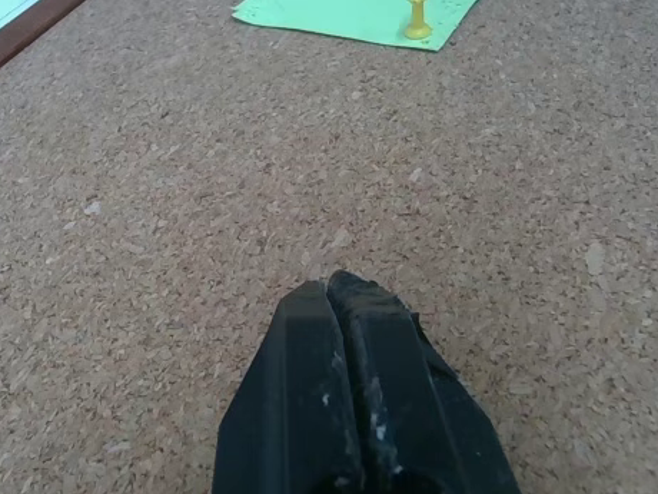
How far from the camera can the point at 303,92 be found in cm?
15.8

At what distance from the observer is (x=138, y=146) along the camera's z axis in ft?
0.488

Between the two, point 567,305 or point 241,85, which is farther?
point 241,85

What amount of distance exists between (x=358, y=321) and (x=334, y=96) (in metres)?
0.091

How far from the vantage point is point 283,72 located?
16.6 cm

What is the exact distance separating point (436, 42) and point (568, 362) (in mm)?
107

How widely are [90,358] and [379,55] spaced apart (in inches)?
4.61

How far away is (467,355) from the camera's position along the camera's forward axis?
0.101 meters

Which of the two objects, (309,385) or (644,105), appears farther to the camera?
(644,105)

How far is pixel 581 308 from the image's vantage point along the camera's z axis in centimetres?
10.5

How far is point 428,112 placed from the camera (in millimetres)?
147

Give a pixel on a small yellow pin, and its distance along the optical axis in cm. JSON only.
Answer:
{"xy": [418, 12], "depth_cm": 17.1}

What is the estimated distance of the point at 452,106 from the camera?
0.483 ft

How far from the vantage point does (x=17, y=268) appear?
123 mm

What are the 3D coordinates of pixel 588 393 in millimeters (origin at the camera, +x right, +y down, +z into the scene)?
(42, 24, 95)

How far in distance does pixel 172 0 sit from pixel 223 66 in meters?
0.057

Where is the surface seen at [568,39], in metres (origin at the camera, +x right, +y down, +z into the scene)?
(0.067, -0.059, 0.163)

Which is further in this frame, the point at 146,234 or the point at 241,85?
the point at 241,85
